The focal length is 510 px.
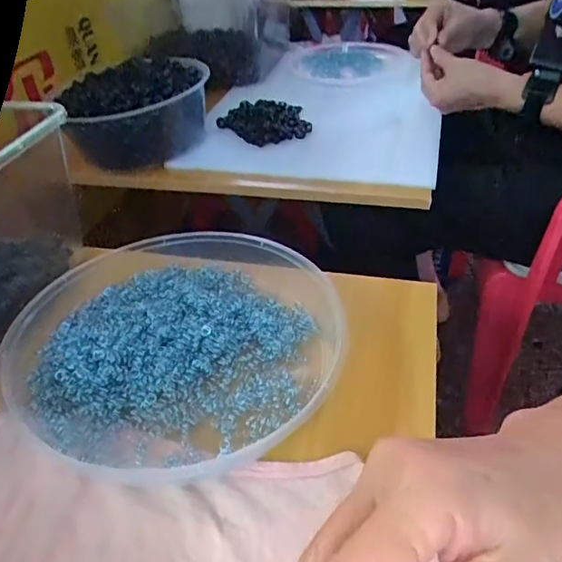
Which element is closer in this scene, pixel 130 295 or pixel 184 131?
pixel 130 295

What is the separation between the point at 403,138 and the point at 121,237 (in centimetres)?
46.8

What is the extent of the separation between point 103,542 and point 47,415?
0.306 ft

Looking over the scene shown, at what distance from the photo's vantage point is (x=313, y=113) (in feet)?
2.918

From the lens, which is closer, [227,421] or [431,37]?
[227,421]

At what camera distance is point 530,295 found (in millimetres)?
776

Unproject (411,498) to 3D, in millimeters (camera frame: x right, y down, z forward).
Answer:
(43, 72, 167)

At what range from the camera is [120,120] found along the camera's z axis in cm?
63.5

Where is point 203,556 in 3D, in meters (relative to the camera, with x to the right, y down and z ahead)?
(-0.042, 0.148, 0.272)

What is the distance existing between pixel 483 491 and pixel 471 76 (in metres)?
0.576

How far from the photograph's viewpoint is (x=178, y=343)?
0.364 meters

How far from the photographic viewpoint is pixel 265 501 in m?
0.293

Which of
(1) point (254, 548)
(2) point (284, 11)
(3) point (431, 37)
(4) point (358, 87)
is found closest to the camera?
(1) point (254, 548)

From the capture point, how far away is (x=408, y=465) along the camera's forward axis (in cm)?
17.6

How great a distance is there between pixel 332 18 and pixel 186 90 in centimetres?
112.1

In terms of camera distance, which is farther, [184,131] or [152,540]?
[184,131]

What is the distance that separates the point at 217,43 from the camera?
957 millimetres

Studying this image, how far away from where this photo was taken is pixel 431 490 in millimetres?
168

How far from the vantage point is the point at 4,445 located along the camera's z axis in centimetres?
32.3

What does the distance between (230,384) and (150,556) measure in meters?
0.115

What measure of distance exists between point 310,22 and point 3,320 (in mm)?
1349

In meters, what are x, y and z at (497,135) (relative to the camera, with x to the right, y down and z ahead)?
(0.291, -0.196, 0.678)

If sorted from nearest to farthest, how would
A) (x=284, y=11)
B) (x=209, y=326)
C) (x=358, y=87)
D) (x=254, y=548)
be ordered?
(x=254, y=548), (x=209, y=326), (x=358, y=87), (x=284, y=11)
